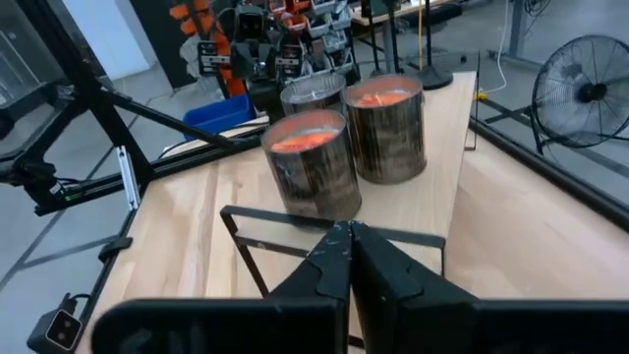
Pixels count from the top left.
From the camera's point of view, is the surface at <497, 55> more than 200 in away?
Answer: no
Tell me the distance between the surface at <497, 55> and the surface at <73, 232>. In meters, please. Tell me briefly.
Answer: Going straight from the surface at <497, 55> to the surface at <73, 232> covers 4.124 m.
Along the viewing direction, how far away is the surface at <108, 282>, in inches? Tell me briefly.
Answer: From where the picture was taken, the surface at <108, 282> is about 20.9 in away.
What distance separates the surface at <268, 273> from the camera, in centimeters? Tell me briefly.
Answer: The surface at <268, 273> lies at roughly 46.5 cm from the camera.
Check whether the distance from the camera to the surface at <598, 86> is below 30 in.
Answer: no
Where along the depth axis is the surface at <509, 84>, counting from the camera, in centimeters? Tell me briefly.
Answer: Looking through the camera, the surface at <509, 84> is about 271.0 cm away.
